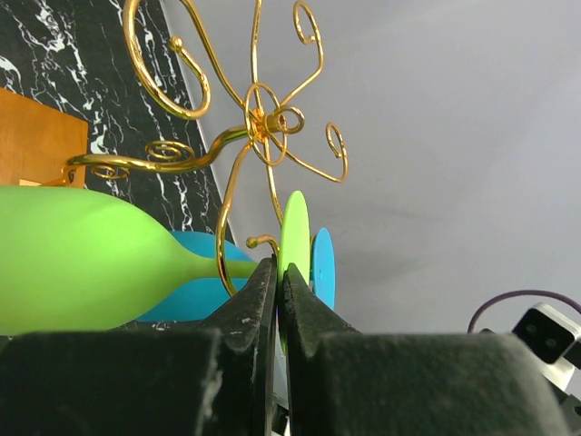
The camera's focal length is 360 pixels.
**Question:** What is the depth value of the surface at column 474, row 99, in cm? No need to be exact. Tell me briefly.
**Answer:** Along the camera's viewing axis, the surface at column 474, row 99 is 54 cm out.

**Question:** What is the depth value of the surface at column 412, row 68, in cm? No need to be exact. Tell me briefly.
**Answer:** Along the camera's viewing axis, the surface at column 412, row 68 is 56 cm out.

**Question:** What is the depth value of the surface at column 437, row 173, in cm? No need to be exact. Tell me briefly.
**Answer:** Along the camera's viewing axis, the surface at column 437, row 173 is 59 cm out.

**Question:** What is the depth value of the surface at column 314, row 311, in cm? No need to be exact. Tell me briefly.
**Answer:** Along the camera's viewing axis, the surface at column 314, row 311 is 9 cm out.

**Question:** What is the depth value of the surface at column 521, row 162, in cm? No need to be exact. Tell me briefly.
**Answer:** Along the camera's viewing axis, the surface at column 521, row 162 is 54 cm out.

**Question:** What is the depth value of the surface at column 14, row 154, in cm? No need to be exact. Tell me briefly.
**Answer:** Along the camera's viewing axis, the surface at column 14, row 154 is 37 cm out.

